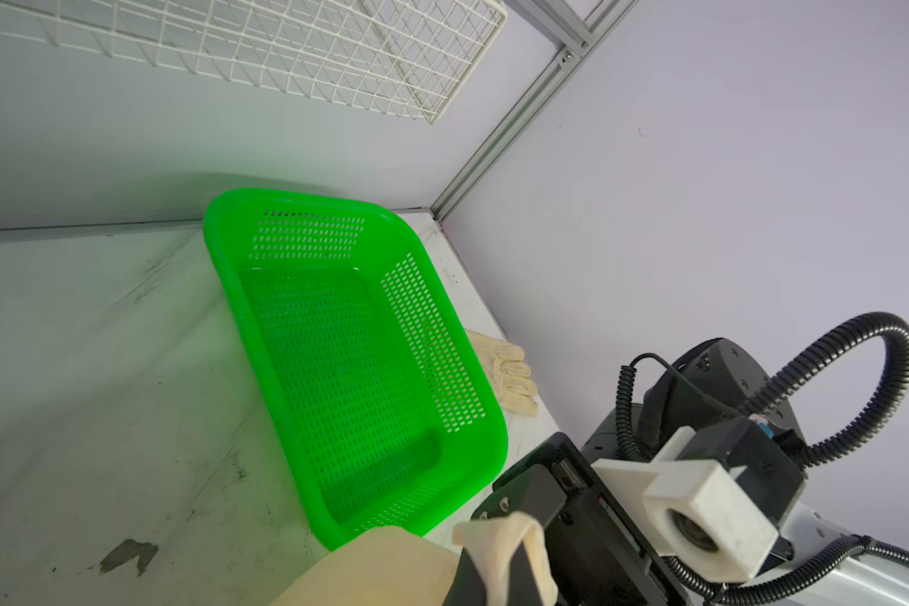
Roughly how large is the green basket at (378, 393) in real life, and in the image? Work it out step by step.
True size ≈ 37.4 cm
Edges: (304, 194), (428, 530)
Apparent size = sqrt((428 - 304)^2 + (530 - 194)^2) = 358 px
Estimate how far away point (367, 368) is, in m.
0.511
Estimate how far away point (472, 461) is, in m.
0.494
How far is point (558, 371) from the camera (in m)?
0.798
